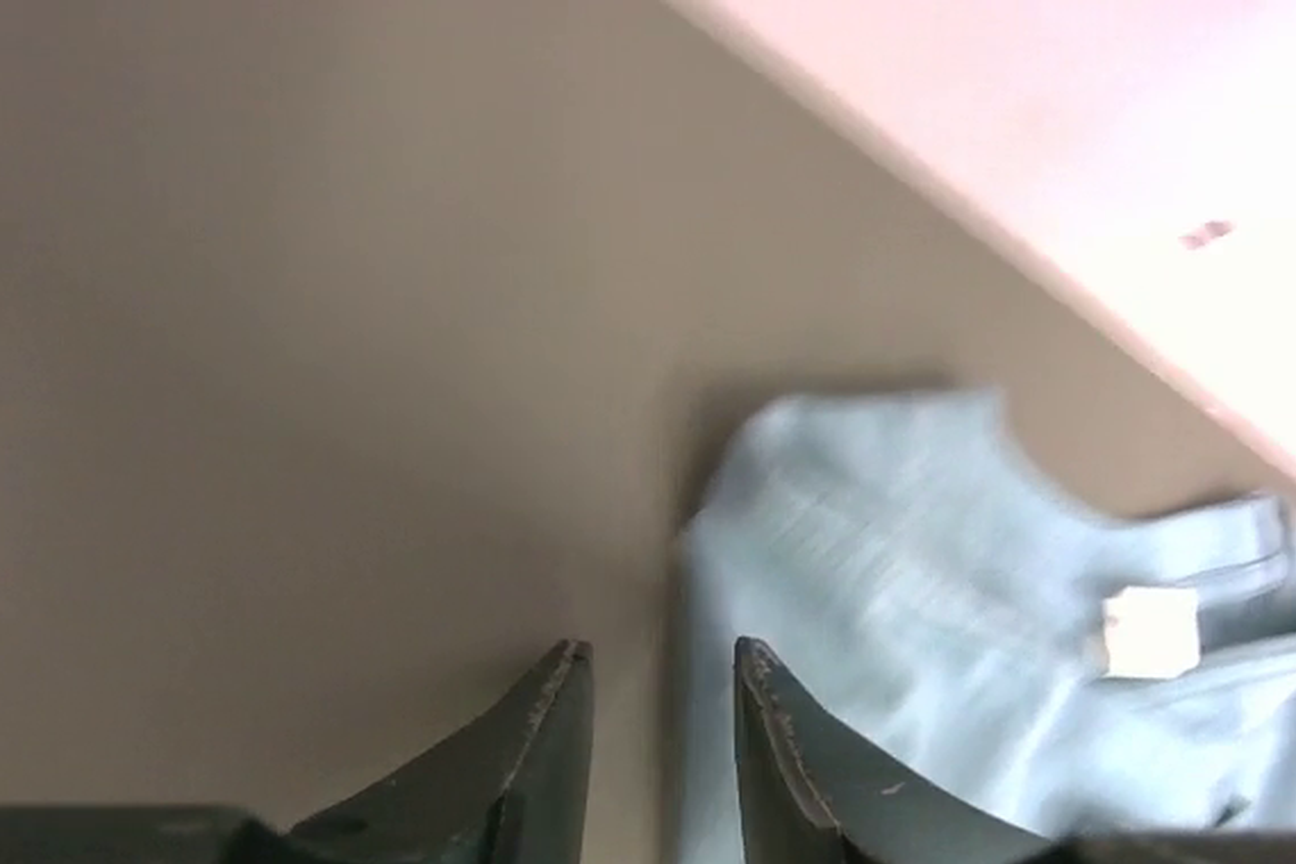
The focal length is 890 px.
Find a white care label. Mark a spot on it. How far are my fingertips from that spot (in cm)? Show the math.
Where the fingertips would meet: at (658, 661), depth ≈ 14.9 cm
White care label: at (1149, 624), depth ≈ 22.0 cm
Ahead = object depth − fingertip depth = 22.0 − 14.9 = 7.1 cm
Right of the fingertips ≈ 12.3 cm
Down from the fingertips ≈ 0.0 cm
Distance = √(ahead² + right² + down²) = √(7.1² + 12.3² + 0.0²) = 14.2 cm
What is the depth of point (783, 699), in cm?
11.3
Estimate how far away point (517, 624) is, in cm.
14.2
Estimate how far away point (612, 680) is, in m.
0.152
